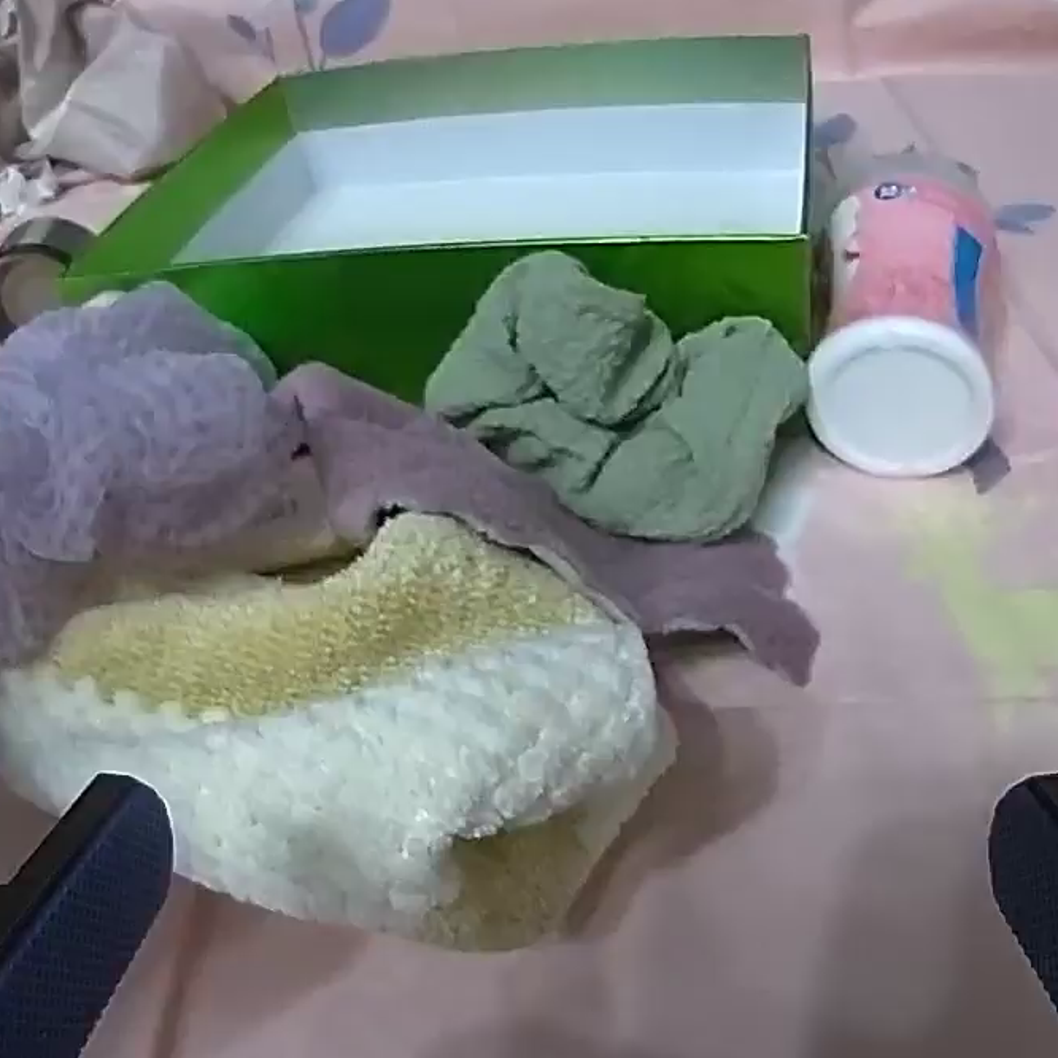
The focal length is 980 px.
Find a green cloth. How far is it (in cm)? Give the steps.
Position in the image: (650, 432)
Endpoints: (464, 329), (769, 462)
Size in the image = √((769 - 464)² + (462 - 329)²) = 333 px
Real size ≈ 9.4 cm
Distance from the camera = focal length × real size / size in the image = 980 × 9.4 / 333 = 27.7 cm
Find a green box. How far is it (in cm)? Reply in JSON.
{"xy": [350, 210], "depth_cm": 48.2}
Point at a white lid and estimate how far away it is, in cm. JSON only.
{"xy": [896, 389], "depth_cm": 27.0}
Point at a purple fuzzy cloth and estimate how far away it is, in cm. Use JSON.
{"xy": [129, 453], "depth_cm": 17.2}
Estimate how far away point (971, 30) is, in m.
0.55
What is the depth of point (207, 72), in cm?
61.4
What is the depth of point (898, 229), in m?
0.29
